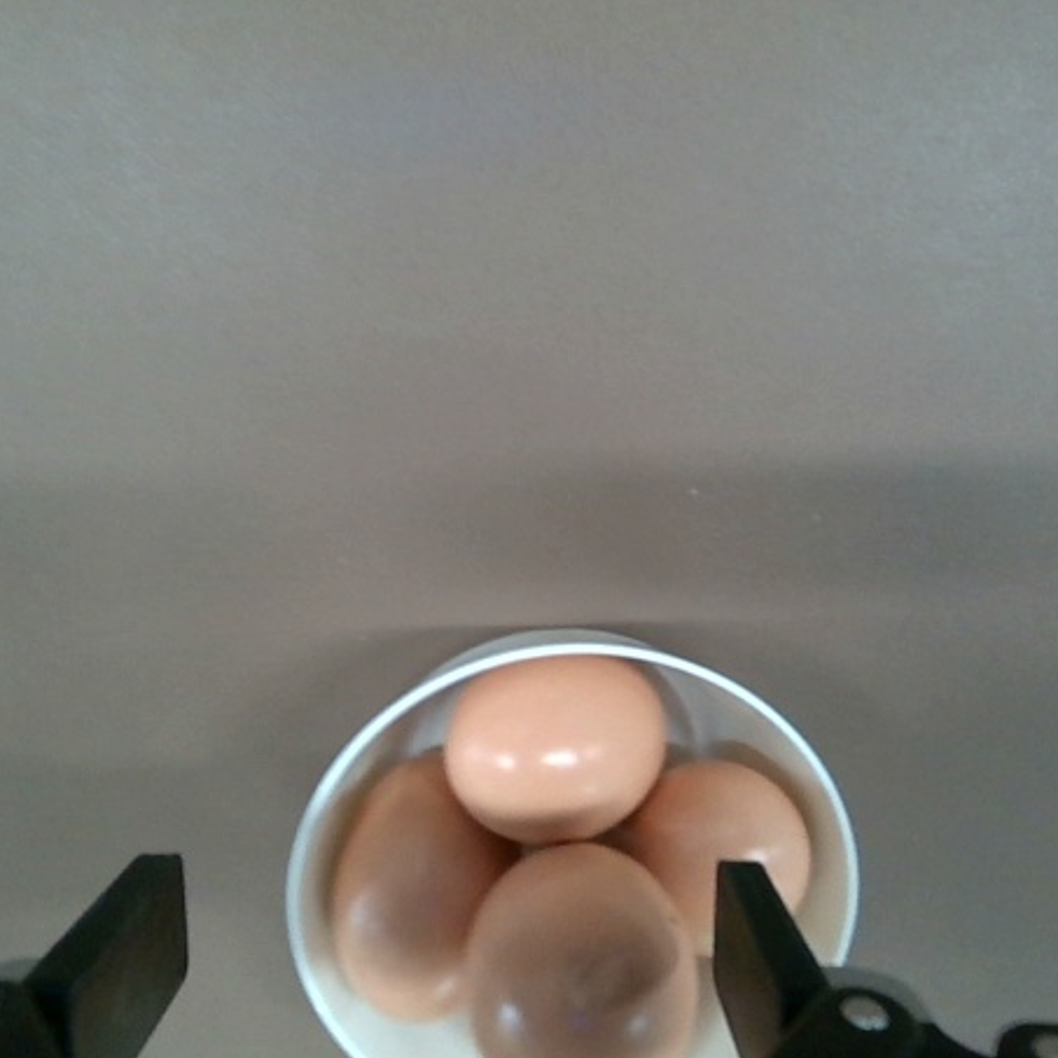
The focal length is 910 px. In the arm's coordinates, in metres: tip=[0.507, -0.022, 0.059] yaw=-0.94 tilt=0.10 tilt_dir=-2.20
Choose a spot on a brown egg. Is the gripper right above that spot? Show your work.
Brown egg: at (582, 956)
Spot straight below the gripper: (460, 807)
Gap right in the picture ~ 0.022 m
Gap up in the picture ~ -0.012 m
Picture right, in the arm's axes = (cos(yaw), sin(yaw)) = (cos(-0.94), sin(-0.94)) = (0.590, -0.808)
Picture up, in the arm's axes = (-sin(yaw), cos(yaw)) = (0.808, 0.590)
Move = gap right * picture right + gap up * picture up = 0.022 * (0.590, -0.808) + (-0.012) * (0.808, 0.590) = (0.003, -0.025) m
New position = tip + move = (0.507, -0.022) + (0.003, -0.025) = (0.510, -0.047) m
Length of the move = sqrt(0.003**2 + (-0.025)**2) = 0.025 m
Lined up (within 0.02 m)? 0.025 >= 0.02, so no
